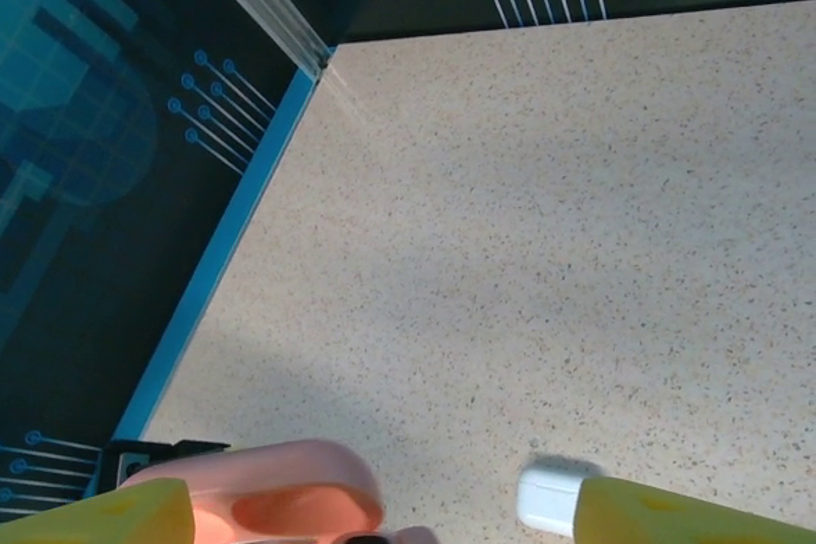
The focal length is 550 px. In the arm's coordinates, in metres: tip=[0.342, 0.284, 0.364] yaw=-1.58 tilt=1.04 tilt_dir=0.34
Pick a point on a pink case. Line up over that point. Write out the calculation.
Pink case: pixel (268, 498)
Where the gripper would land: (393, 506)
Error right in the image ≈ -0.023 m
Error up in the image ≈ 0.002 m
Image right, in the arm's axes = (cos(yaw), sin(yaw)) = (cos(-1.58), sin(-1.58)) = (-0.009, -1.000)
Image up, in the arm's axes = (-sin(yaw), cos(yaw)) = (1.000, -0.009)
Move = error right · image right + error up · image up = -0.023 · (-0.009, -1.000) + 0.002 · (1.000, -0.009) = (0.002, 0.023) m
Target = tip + move = (0.342, 0.284) + (0.002, 0.023) = (0.344, 0.307) m
Length of the move = √(0.002² + 0.023²) = 0.023 m
Lined up before moving (within 0.02 m)? 0.023 ≥ 0.02, so no
